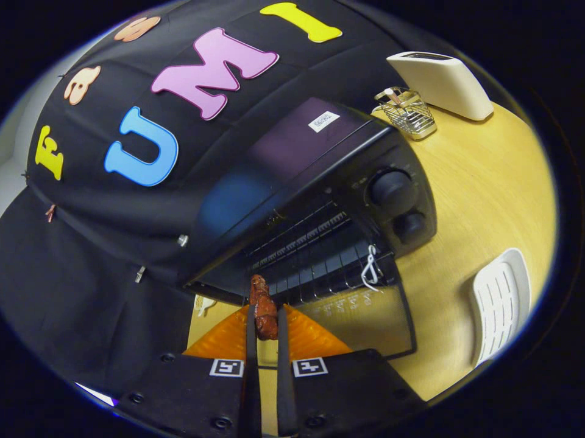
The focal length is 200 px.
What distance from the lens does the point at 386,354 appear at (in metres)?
0.17

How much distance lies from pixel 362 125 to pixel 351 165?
4.4 centimetres

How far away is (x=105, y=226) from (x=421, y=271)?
1173 mm

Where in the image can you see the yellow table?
[478,182]

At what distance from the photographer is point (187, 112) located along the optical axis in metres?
0.49

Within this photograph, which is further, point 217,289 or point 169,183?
point 169,183

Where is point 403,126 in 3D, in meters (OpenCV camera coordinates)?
(0.230, -0.213, 0.314)

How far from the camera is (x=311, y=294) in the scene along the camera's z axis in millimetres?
269

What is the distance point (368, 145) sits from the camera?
0.12 meters

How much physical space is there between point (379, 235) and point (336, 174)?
0.327 feet

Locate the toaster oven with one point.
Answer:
(332,201)

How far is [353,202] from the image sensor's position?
0.15m

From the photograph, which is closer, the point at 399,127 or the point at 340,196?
the point at 340,196

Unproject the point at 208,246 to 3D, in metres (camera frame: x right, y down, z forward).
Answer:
(-0.094, 0.036, 0.208)

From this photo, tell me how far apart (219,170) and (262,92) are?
345mm

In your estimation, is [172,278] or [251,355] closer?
[251,355]

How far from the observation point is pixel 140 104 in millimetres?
416

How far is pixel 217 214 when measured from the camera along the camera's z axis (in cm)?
24.4

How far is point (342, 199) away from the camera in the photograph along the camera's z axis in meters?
0.15

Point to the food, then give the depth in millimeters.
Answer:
(264, 307), 122 millimeters
